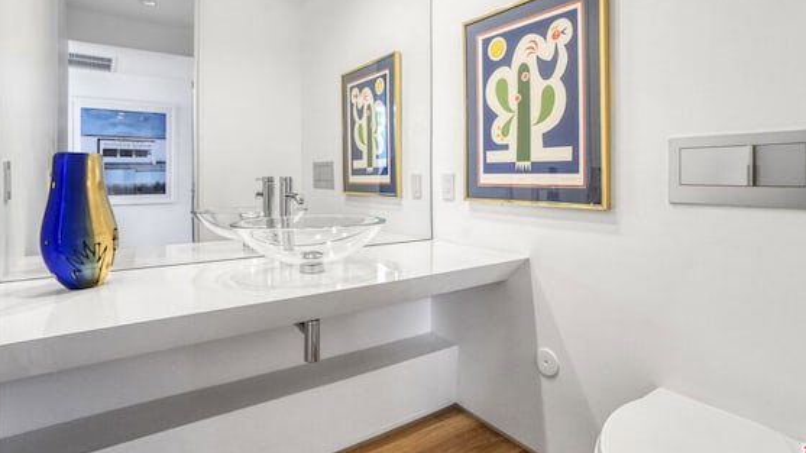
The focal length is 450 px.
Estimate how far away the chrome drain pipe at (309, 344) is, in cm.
128.7
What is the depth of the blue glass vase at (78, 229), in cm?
110.7
